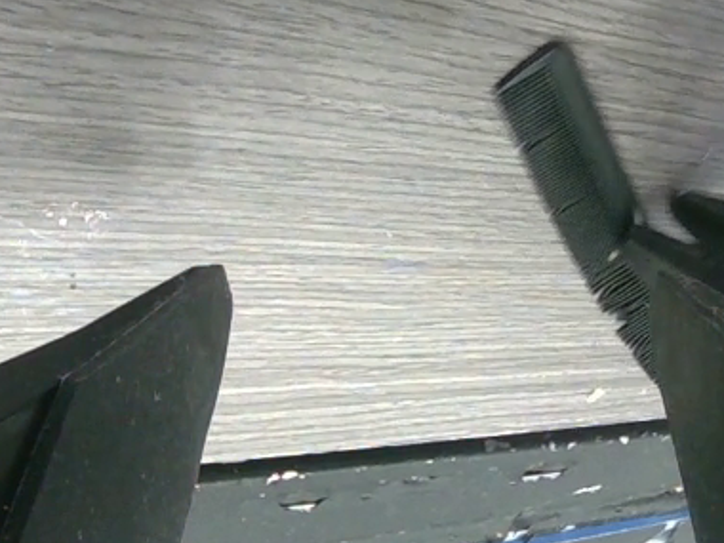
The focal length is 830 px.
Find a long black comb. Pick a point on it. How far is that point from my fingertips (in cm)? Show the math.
Where the fingertips would meet: at (434, 287), depth ≈ 14.9 cm
Long black comb: at (543, 96), depth ≈ 19.3 cm
Forward = object depth − fingertip depth = 19.3 − 14.9 = 4.4 cm
Right of the fingertips ≈ 2.5 cm
Down from the fingertips ≈ -3.9 cm
Straight-line distance = √(forward² + right² + down²) = √(4.4² + 2.5² + (-3.9)²) = 6.4 cm
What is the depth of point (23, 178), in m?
0.155
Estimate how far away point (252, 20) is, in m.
0.155
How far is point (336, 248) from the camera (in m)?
0.198
